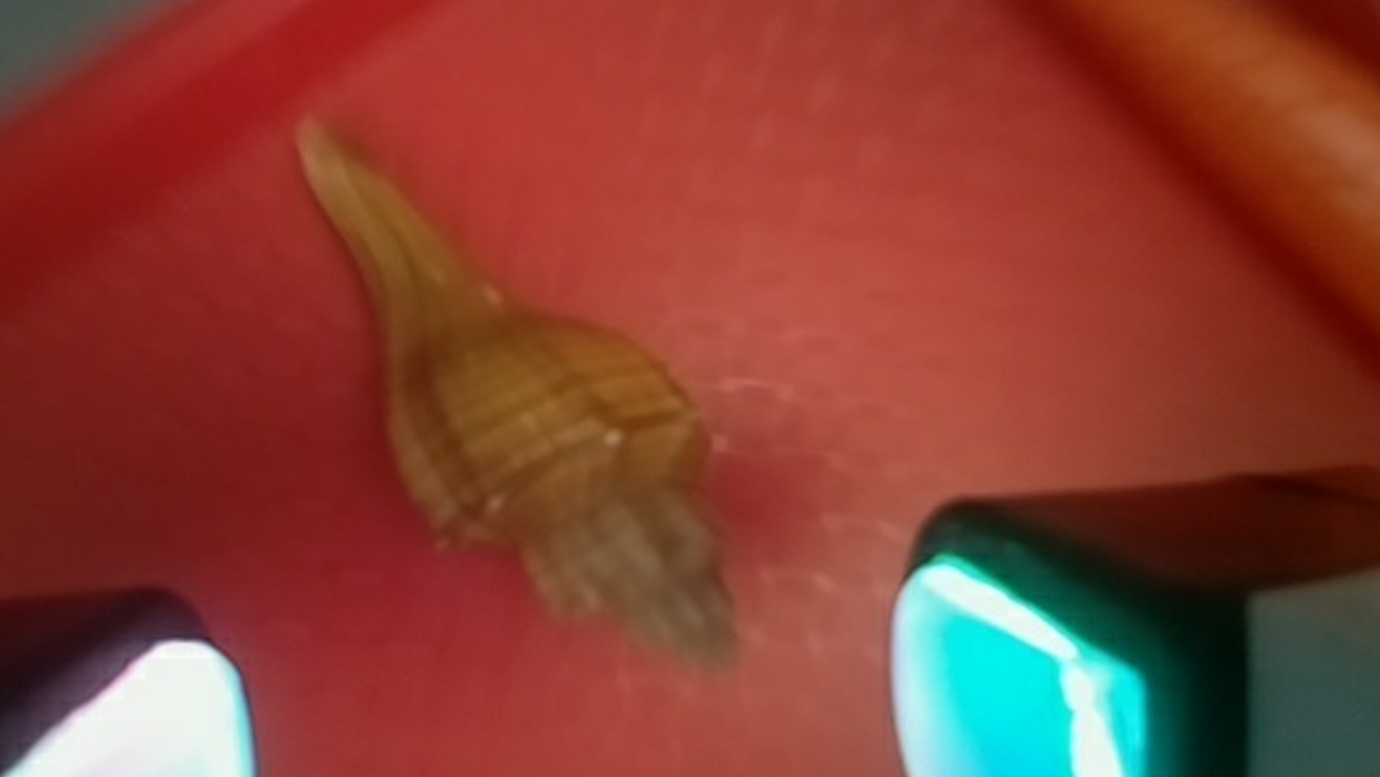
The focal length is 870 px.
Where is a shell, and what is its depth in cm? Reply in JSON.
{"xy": [530, 428], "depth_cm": 8.9}
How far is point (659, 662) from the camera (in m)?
0.111
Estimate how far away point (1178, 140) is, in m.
0.121
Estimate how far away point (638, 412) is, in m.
0.090
